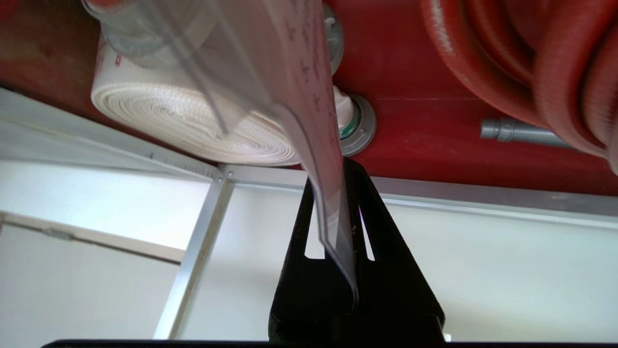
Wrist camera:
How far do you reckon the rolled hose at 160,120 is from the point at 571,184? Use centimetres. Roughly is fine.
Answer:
53cm.
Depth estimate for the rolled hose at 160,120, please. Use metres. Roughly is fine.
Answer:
0.36m.
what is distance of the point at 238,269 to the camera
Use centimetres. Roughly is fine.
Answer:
53cm.
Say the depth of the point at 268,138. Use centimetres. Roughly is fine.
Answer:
40cm.
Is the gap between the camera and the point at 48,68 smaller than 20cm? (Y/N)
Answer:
N.
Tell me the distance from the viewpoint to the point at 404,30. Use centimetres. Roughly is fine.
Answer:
34cm.
